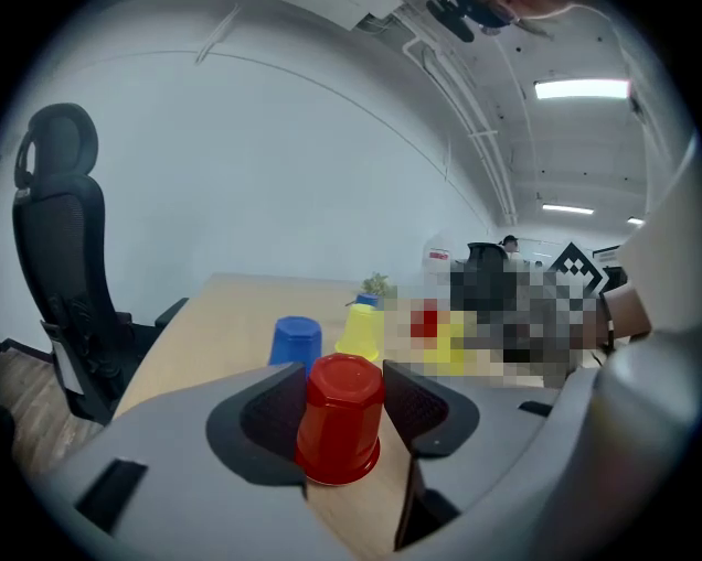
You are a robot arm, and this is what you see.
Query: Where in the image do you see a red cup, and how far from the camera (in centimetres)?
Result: <342, 420>, 7.5 cm
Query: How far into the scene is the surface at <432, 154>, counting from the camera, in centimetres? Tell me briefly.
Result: The distance from the camera to the surface at <432, 154> is 158.5 cm.
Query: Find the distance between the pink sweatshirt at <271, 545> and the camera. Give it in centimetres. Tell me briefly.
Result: I can't tell, because I don't see any pink sweatshirt.
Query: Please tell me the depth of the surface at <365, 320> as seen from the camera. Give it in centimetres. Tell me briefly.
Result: In camera coordinates, the surface at <365, 320> has a depth of 24.2 cm.
